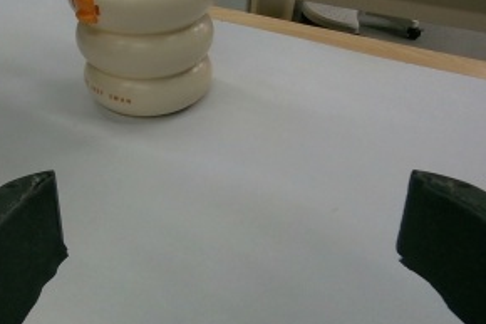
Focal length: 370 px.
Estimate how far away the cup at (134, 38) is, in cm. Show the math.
True span ≈ 9.6 cm
Edge pixels: (76, 38), (211, 38)
Span in pixels = 211 - 76 = 135 px
Depth = focal length * true span / span in pixels = 370 * 9.6 / 135 = 26.3 cm
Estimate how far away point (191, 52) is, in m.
0.257
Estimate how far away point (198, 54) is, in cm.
26.4
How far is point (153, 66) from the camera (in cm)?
25.0
